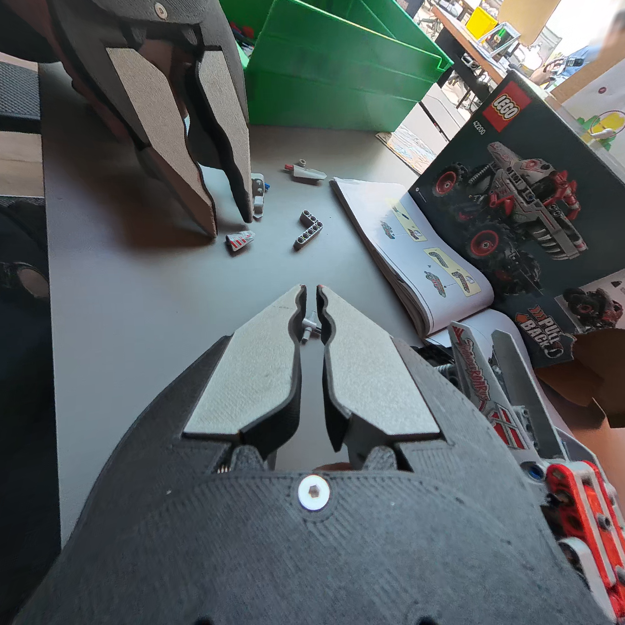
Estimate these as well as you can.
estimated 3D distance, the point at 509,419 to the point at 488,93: 215.9 cm
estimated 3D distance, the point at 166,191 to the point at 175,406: 19.1 cm
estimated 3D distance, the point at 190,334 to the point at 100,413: 5.7 cm
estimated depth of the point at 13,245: 17.6 cm
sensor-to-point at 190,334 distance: 16.1 cm
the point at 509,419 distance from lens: 12.3 cm
